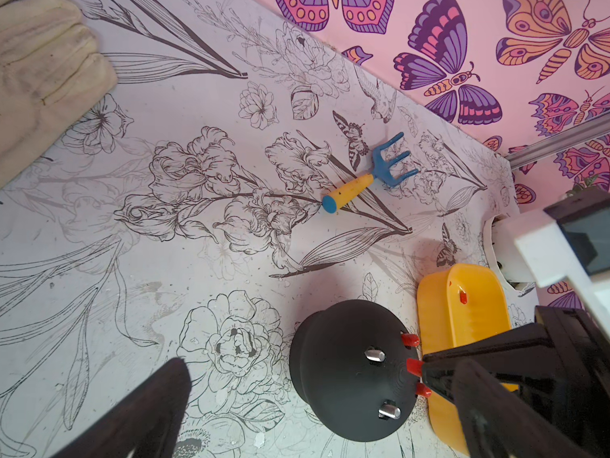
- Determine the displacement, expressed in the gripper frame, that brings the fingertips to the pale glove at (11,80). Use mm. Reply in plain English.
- Looks like 255 mm to the left, 85 mm up and 185 mm forward.
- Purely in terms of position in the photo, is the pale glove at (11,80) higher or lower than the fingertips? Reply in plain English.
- The pale glove at (11,80) is higher in the photo.
